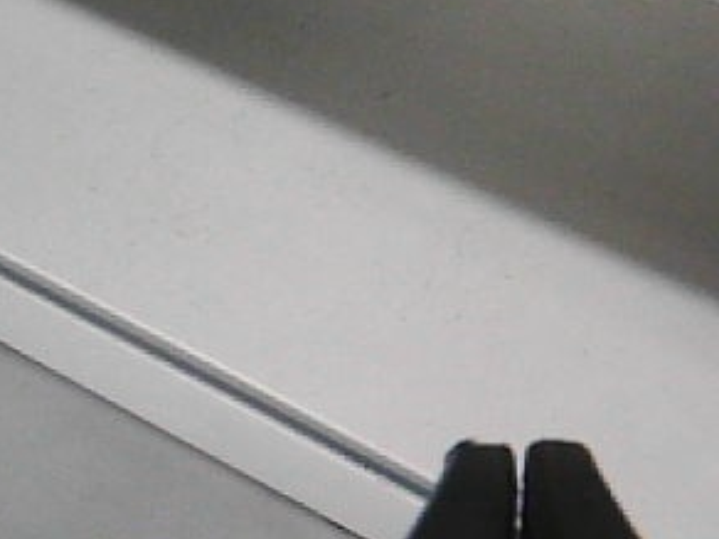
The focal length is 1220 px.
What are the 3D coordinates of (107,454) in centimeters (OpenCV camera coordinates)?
(-15.8, 11.7, 81.0)

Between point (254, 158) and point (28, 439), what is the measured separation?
0.359 m

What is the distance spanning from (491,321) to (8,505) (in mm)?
426

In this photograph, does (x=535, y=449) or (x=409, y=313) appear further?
(x=409, y=313)

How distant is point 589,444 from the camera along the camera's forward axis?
443mm

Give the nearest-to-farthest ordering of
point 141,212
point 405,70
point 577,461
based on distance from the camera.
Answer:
point 577,461 → point 141,212 → point 405,70

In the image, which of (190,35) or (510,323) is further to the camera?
(190,35)

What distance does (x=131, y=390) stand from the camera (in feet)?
1.582

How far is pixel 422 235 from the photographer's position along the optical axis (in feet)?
1.680

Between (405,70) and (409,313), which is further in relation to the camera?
(405,70)

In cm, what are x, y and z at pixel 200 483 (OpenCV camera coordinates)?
(-9.8, 13.5, 79.5)

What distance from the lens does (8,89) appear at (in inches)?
22.27

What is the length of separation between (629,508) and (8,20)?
37.0cm

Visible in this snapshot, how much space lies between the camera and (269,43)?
1.957ft

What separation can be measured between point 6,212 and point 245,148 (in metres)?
0.100

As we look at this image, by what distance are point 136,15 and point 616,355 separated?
0.293 metres

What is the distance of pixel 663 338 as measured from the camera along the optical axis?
18.78 inches

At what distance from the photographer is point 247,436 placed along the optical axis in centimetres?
46.1

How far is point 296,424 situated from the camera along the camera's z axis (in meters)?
0.455

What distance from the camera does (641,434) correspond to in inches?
17.54

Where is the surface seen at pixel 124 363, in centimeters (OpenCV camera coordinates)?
(-8.7, 3.5, 47.8)

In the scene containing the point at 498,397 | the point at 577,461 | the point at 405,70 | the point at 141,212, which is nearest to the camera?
the point at 577,461

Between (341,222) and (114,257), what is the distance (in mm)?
90
